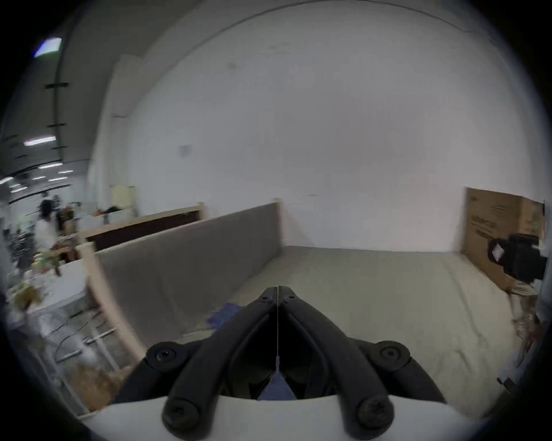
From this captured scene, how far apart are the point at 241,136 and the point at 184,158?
856mm

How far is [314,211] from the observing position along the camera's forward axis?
1.175 m

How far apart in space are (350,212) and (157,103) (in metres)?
3.119

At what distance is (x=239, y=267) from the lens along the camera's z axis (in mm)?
752

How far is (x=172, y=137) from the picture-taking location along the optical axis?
66.04 inches

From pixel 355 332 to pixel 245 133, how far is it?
4.914ft

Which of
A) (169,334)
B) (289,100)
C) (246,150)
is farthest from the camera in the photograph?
(246,150)

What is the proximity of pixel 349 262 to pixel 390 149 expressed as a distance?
0.804 m

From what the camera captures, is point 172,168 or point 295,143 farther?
point 172,168

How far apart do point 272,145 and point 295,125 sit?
0.239 m

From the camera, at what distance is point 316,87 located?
0.939 m

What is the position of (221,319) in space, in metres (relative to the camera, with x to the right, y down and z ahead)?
(-0.206, 0.370, 0.526)

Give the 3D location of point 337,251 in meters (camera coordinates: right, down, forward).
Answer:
(0.440, 0.216, 1.111)

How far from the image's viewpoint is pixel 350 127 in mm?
934

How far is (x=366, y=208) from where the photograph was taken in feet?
3.334

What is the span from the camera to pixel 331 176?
1.072 meters

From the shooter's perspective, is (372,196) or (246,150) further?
(246,150)

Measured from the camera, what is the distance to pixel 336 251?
110.1 cm

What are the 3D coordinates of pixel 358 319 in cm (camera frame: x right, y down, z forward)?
(29.4, 35.3, 46.7)

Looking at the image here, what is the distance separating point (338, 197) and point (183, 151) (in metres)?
1.755

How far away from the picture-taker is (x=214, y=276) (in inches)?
23.68

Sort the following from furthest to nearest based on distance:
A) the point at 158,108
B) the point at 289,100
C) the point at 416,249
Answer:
the point at 158,108
the point at 289,100
the point at 416,249

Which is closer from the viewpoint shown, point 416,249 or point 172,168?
point 416,249
